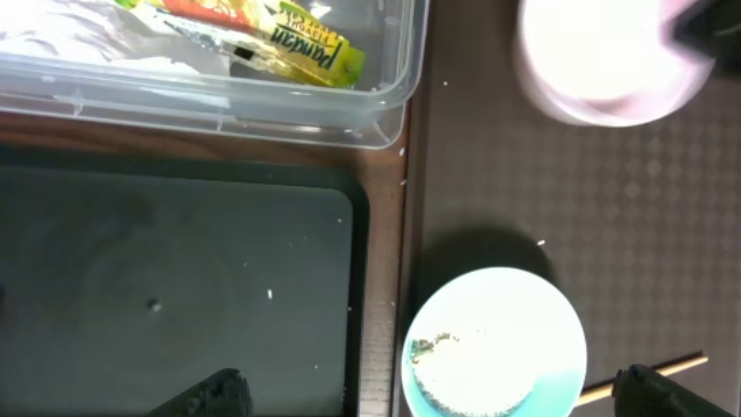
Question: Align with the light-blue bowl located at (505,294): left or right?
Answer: right

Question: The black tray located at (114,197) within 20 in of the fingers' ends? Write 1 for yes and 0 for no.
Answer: 1

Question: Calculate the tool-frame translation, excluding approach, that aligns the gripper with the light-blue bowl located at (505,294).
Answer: right: 5.3 cm / down: 10.0 cm

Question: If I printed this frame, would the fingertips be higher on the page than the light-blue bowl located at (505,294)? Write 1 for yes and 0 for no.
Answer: 0

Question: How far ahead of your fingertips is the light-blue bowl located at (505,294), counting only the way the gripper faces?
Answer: 18.6 cm

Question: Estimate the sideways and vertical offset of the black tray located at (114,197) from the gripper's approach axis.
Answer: left: 20.2 cm / down: 3.0 cm

